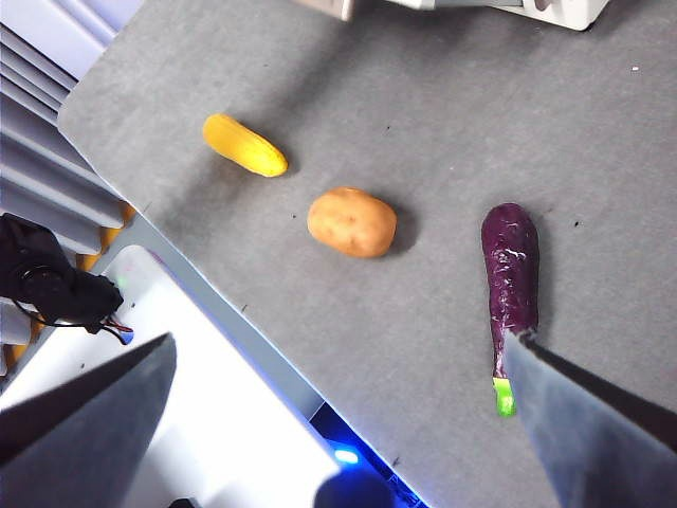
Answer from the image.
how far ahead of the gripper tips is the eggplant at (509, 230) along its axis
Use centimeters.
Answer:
Around 25.1 centimeters forward.
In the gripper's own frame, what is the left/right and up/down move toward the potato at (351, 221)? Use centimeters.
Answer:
Go 0.5 centimeters right and 5.7 centimeters down.
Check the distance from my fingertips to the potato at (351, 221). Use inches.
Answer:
My estimate: 11.9 inches.
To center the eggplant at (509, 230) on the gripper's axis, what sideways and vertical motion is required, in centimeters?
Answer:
Go 13.2 centimeters right and 5.1 centimeters down.
